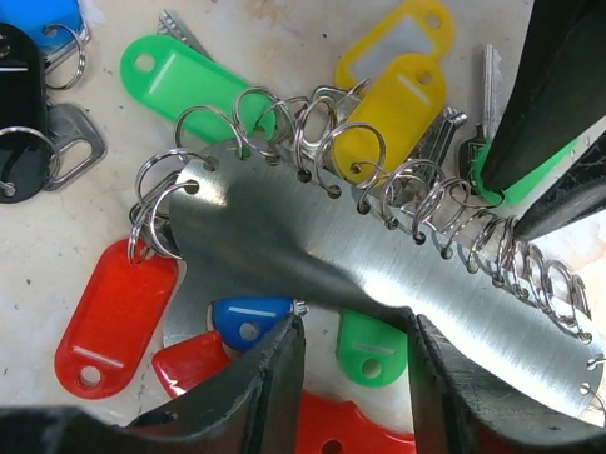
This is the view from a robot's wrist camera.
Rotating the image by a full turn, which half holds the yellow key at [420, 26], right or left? right
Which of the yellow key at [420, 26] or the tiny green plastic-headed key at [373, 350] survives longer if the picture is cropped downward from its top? the tiny green plastic-headed key
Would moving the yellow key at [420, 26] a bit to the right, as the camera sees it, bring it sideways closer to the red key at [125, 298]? no
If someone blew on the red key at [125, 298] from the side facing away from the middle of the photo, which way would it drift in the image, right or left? right
